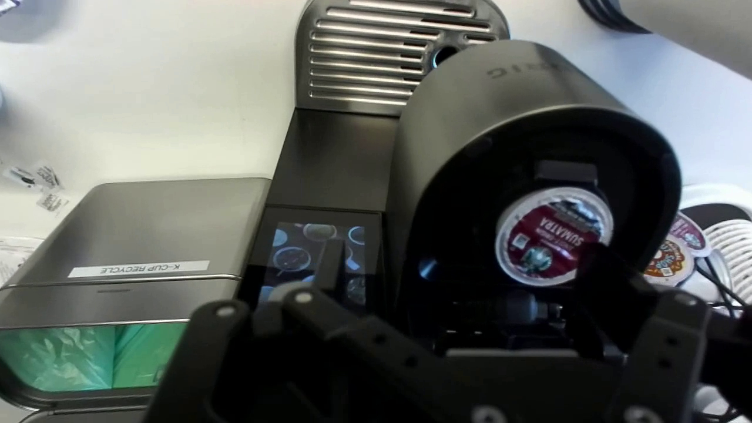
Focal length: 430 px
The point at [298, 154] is 13.1 centimeters above the work surface.
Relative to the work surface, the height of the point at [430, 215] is 29.2 centimeters.
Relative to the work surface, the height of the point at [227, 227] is 9.6 centimeters.
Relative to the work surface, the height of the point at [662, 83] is 0.0 centimeters.
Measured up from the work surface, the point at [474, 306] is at 29.5 centimeters.
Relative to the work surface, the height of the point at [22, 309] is 19.2 centimeters.
